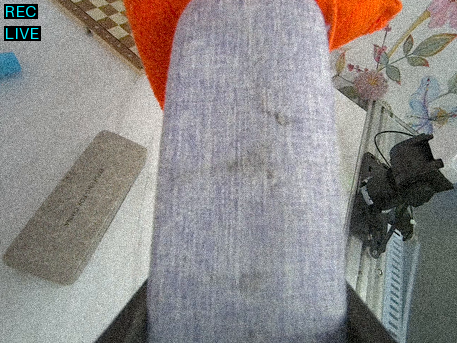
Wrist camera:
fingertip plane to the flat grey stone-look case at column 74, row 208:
5.5 in
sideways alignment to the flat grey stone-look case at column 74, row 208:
7.3 in left
